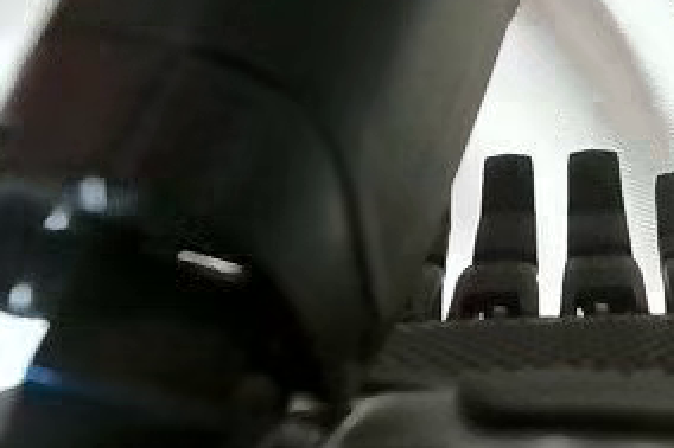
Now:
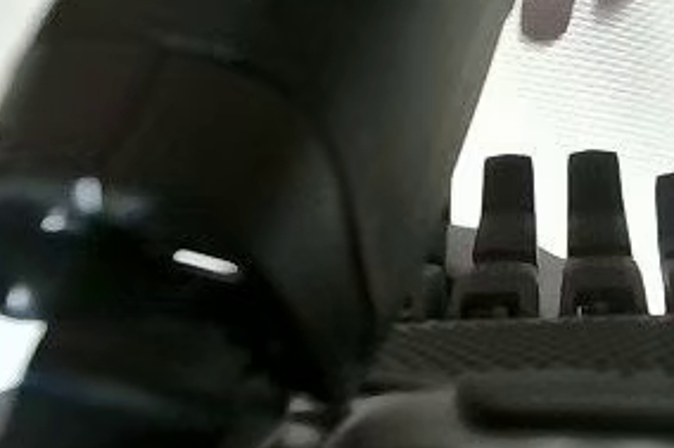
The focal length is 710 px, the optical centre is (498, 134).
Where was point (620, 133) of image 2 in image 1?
hidden
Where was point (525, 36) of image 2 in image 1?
hidden
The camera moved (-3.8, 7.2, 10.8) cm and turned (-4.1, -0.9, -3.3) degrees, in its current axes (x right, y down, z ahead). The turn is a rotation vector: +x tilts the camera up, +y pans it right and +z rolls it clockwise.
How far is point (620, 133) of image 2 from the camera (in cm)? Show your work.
Match in image 1: hidden, so can't triangulate
Depth by eye ≈ 27.9 cm
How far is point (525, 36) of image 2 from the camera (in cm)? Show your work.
Match in image 1: hidden, so can't triangulate
Depth by eye ≈ 28.5 cm
